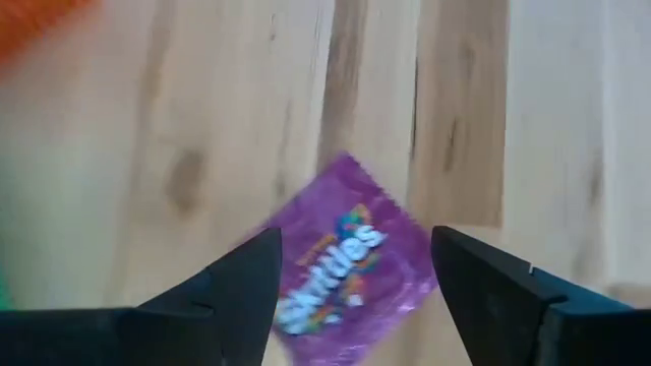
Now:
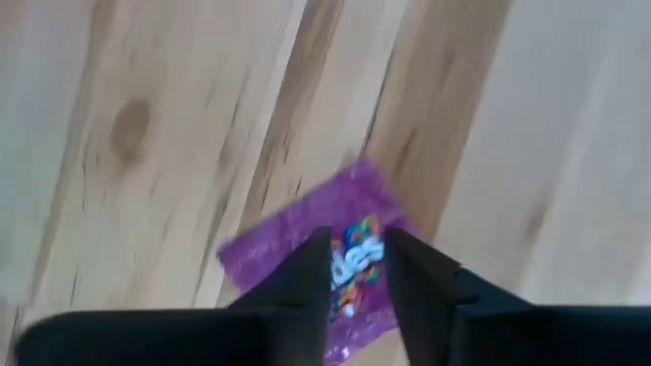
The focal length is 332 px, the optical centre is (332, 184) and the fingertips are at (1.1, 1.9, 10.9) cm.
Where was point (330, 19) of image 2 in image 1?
[355, 47]
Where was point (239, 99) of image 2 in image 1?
[286, 133]
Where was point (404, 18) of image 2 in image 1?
[419, 28]
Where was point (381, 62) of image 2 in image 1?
[409, 75]
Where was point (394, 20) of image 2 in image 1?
[410, 36]
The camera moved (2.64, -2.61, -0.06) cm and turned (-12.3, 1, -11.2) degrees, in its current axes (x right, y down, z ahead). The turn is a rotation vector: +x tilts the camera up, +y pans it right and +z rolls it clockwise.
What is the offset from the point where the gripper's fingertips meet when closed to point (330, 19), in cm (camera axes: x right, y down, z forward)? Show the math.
Same point in image 1: (355, 47)
Lens distortion: small
Without the rotation = (355, 47) rotated by (12.3, -1, 11.2) degrees = (388, -37)
Disparity in x = 388 - 330 = 58 px
Pixels from centre = 388 - 332 = 56 px
Depth = (focal length * move right - pixels from centre * move ahead) / disparity = (332 * 2.64 - 56 * (-0.06)) / 58 = (876.48 - (-3.36)) / 58 = 879.84 / 58 = 15.2 cm
Right of the camera = (x - centre x) * depth / focal length = (330 - 332) * 15.2 / 332 = -0.1 cm
Down from the camera = (y - centre y) * depth / focal length = (19 - 184) * 15.2 / 332 = -7.6 cm
Offset = (right, down, depth) - fingertips = (-0.1, -7.6, 15.2) - (1.1, 1.9, 10.9) = (-1.2, -9.5, 4.3) cm
Would closing now pinch that exact spot? no
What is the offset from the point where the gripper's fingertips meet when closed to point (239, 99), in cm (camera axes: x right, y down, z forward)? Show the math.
Same point in image 1: (286, 133)
Lens distortion: small
Without the rotation = (286, 133) rotated by (12.3, -1, 11.2) degrees = (296, 47)
Disparity in x = 296 - 239 = 57 px
Pixels from centre = 296 - 332 = -36 px
Depth = (focal length * move right - pixels from centre * move ahead) / disparity = (332 * 2.64 - (-36) * (-0.06)) / 57 = (876.48 - 2.16) / 57 = 874.32 / 57 = 15.3 cm
Right of the camera = (x - centre x) * depth / focal length = (239 - 332) * 15.3 / 332 = -4.3 cm
Down from the camera = (y - centre y) * depth / focal length = (99 - 184) * 15.3 / 332 = -3.9 cm
Offset = (right, down, depth) - fingertips = (-4.3, -3.9, 15.3) - (1.1, 1.9, 10.9) = (-5.4, -5.8, 4.4) cm
Would closing now pinch that exact spot? no
